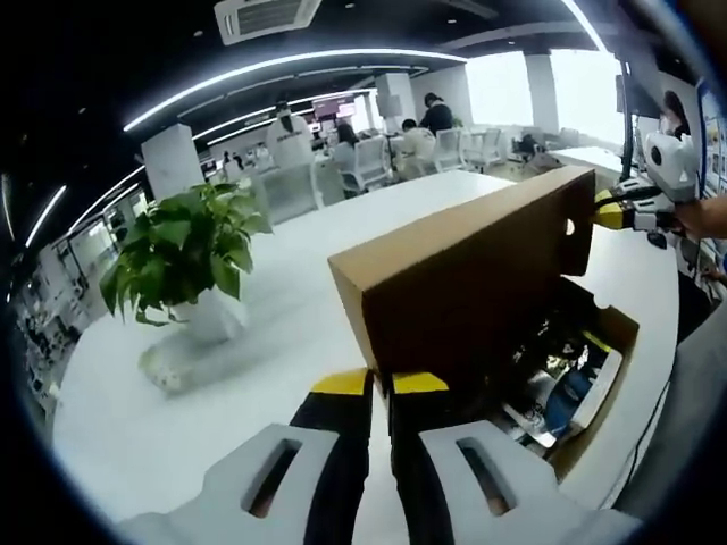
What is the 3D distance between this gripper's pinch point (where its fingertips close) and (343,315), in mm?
312

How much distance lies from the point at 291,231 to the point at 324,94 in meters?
6.312

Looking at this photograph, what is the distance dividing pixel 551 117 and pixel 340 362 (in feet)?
17.450

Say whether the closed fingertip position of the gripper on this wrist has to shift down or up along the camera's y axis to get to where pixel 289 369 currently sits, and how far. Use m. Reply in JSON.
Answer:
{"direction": "down", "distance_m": 0.116}

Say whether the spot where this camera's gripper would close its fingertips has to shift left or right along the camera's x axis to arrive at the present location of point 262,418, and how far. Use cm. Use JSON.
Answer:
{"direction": "left", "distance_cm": 15.7}

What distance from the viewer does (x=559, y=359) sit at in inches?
7.66

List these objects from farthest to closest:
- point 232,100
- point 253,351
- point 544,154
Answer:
point 232,100
point 544,154
point 253,351

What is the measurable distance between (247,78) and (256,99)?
1.208 m

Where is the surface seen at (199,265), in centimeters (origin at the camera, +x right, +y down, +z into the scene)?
(-28.0, 0.2, 31.1)

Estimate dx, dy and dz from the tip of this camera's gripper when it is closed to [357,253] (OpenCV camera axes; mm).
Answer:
(-5, -55, -24)

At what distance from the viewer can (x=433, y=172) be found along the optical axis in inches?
111.01

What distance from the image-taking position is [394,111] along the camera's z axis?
3266mm

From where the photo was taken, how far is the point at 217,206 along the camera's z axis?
36.6 cm

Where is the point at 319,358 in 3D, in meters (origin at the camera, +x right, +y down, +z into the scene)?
(-0.087, 0.148, 0.352)

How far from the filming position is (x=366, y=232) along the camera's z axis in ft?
2.296

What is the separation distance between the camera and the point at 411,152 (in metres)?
3.094

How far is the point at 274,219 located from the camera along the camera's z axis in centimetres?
172.0

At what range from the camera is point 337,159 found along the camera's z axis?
277.9cm

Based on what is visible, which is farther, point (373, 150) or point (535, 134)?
point (535, 134)

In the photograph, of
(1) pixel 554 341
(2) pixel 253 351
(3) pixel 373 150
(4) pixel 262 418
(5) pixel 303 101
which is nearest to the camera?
(1) pixel 554 341

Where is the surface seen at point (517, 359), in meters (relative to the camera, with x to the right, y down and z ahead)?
(0.156, 0.105, 0.216)

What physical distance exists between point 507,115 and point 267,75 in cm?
502.8

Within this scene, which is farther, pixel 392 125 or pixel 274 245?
pixel 392 125

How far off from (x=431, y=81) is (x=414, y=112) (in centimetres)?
112.9

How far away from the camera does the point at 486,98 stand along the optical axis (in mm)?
4021

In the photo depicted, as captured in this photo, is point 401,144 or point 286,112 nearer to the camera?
point 286,112

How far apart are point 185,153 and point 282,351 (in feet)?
16.958
